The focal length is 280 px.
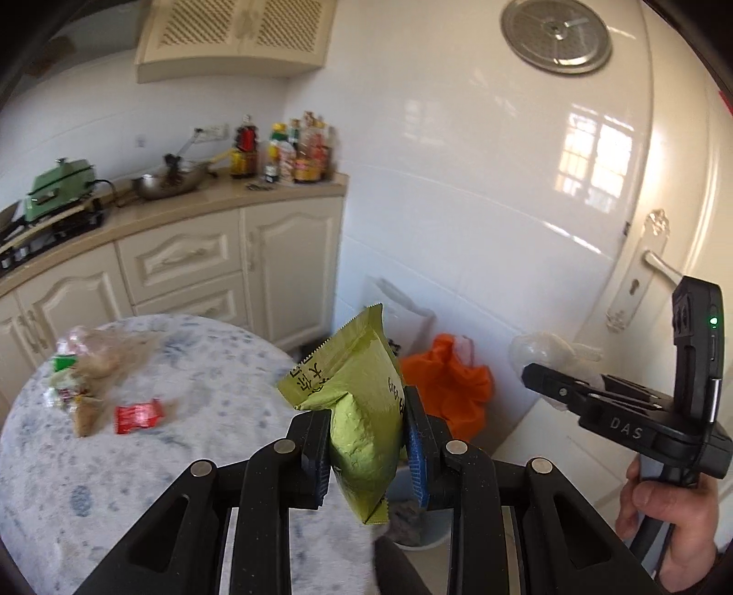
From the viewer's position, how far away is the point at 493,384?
2.612ft

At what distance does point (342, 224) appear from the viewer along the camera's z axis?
108.2 centimetres

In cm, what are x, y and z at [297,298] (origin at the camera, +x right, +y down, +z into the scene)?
(-28.2, -8.8, 113.2)

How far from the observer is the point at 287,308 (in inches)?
44.21

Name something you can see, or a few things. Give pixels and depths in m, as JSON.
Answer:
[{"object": "green packet", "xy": [362, 412], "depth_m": 0.090}]

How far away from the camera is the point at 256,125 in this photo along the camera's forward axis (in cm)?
106.6

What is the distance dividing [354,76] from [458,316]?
939 mm

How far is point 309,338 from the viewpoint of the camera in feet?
4.328

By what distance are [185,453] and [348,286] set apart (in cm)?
99.2

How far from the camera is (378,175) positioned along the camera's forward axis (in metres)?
0.869

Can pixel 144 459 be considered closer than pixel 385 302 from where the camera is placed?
Yes

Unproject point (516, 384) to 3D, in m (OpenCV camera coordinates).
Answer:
(0.431, 0.185, 0.736)

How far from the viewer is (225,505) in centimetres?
6.0

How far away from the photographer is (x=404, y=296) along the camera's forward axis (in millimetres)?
963

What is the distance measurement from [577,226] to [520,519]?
663 mm

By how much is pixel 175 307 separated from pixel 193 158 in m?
0.728

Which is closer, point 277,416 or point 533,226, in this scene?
point 277,416

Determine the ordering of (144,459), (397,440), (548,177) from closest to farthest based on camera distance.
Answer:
1. (397,440)
2. (144,459)
3. (548,177)
